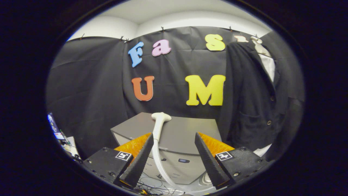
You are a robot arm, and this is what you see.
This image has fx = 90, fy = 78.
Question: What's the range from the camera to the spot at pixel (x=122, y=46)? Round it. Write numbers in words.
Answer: thirty-three inches

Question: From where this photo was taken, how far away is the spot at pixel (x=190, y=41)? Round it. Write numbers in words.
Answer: twenty-six inches

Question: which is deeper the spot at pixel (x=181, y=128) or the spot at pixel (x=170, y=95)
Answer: the spot at pixel (x=170, y=95)

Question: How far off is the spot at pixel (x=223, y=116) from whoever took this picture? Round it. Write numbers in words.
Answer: fourteen inches

